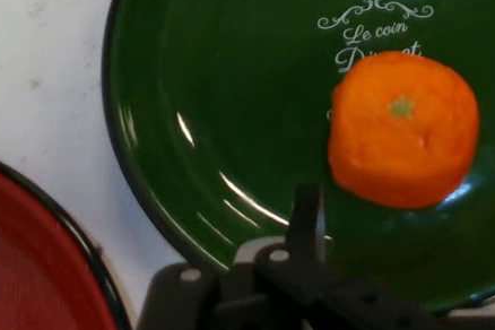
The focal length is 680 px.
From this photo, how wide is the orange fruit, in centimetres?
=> About 5.6 centimeters.
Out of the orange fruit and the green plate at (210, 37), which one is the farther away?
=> The green plate.
